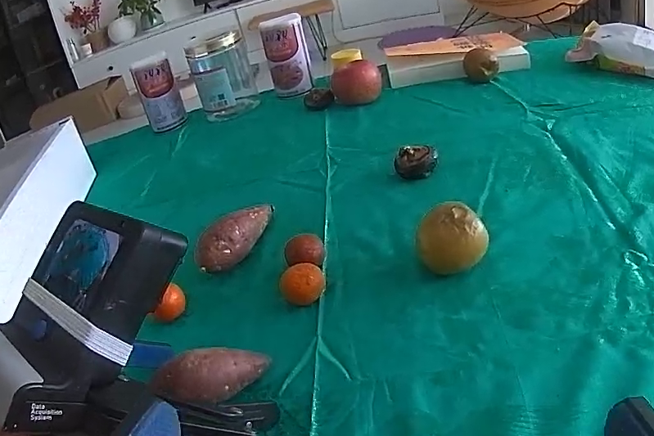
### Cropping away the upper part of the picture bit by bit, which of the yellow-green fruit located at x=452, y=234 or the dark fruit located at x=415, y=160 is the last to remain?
the yellow-green fruit

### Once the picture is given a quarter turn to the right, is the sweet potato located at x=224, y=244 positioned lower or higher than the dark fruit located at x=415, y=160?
higher

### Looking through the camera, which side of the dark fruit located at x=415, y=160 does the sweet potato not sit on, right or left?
right

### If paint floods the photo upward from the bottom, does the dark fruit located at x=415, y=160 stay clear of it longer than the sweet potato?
yes

